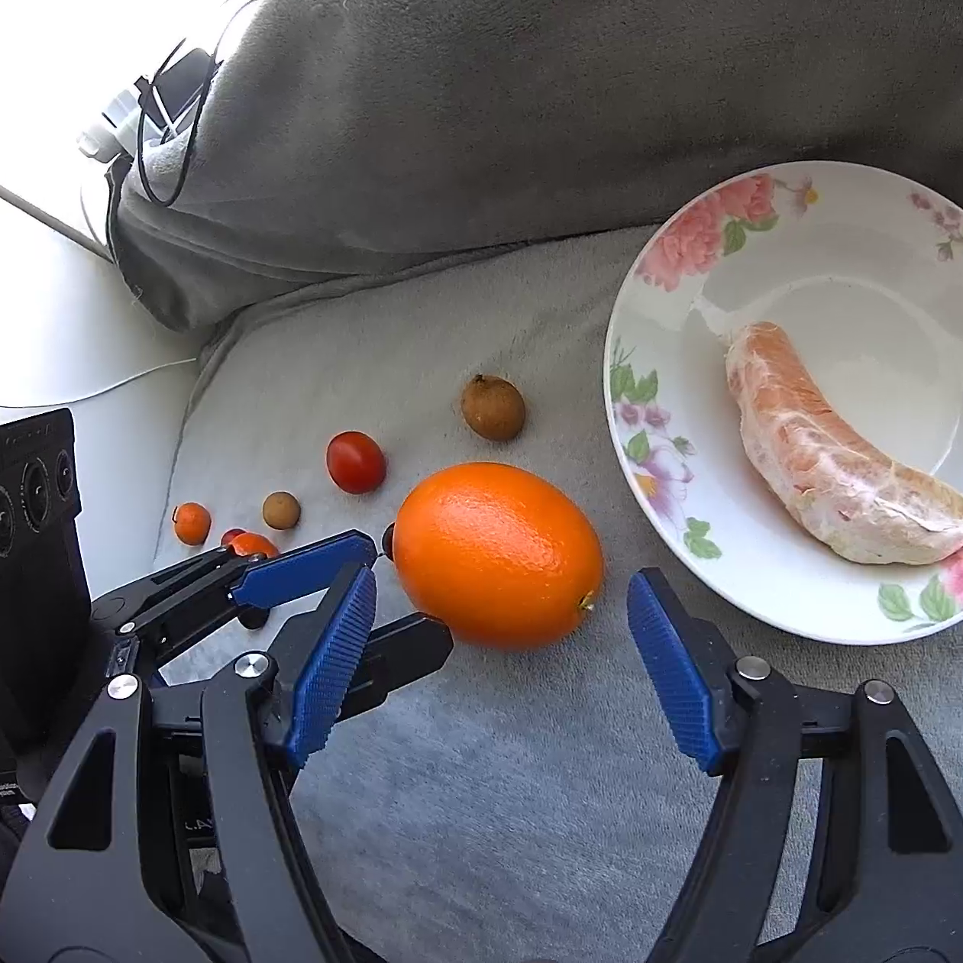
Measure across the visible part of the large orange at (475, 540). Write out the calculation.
Actual size ≈ 7.1 cm
Opposite edges: (409, 495), (584, 615)
Size in the image = √((584 - 409)² + (615 - 495)²) = 212 px
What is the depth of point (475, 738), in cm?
17.1
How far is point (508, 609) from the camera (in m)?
0.13
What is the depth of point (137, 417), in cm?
40.5
